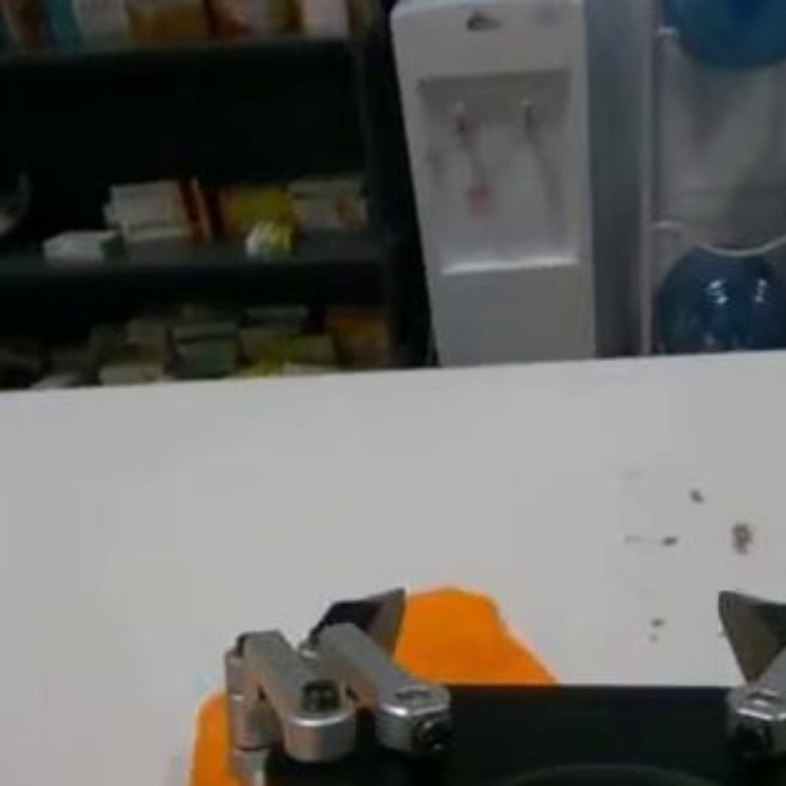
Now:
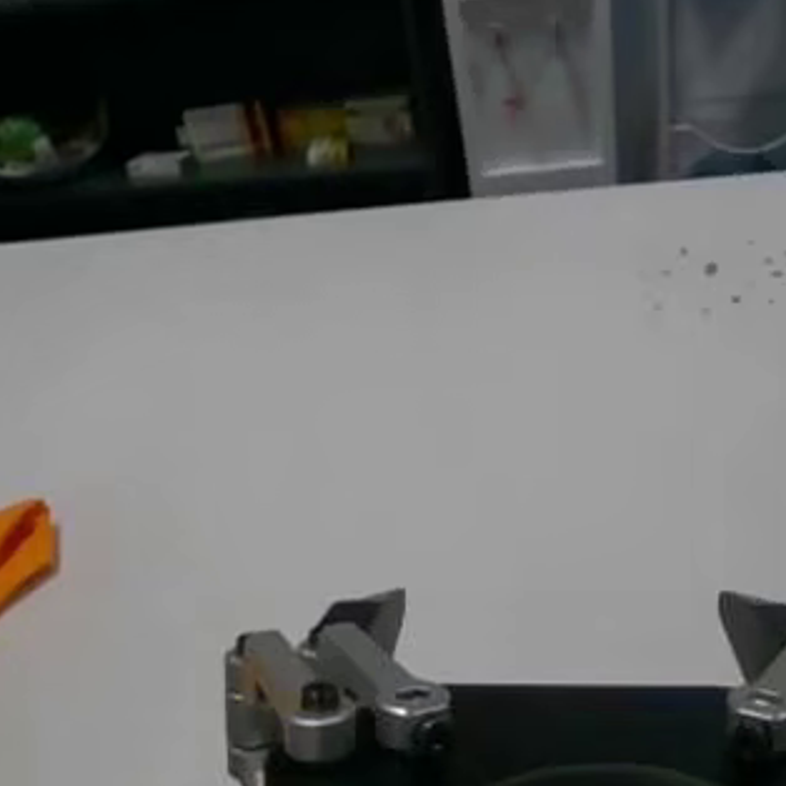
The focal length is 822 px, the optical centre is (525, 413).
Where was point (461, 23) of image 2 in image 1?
[420, 106]
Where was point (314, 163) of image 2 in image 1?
[253, 252]
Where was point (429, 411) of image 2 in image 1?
out of view
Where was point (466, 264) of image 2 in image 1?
[355, 504]
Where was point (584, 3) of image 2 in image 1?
[558, 90]
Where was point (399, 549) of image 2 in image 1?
out of view
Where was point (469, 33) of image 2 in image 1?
[428, 118]
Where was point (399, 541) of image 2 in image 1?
out of view
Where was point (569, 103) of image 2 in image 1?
[540, 197]
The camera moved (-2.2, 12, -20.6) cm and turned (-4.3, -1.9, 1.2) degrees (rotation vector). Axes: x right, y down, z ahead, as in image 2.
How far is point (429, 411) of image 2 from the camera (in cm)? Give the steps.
Match in image 1: out of view, so can't triangulate
Depth ≈ 44.4 cm
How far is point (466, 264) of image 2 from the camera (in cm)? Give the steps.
Match in image 1: (355, 504)
Lens distortion: small
Corrected for the turn = (355, 504) rotated by (4.3, 1.9, -1.2) degrees = (385, 445)
Disparity in y = 445 − 264 = 181 px
Pixels from centre = 445 − 413 = 32 px
Depth = (focal length × move down − pixels from centre × move ahead) / disparity = (822 × 12 − 32 × (-20.6)) / 181 = (9864 − (-659.2)) / 181 = 10523.2 / 181 = 58.1 cm
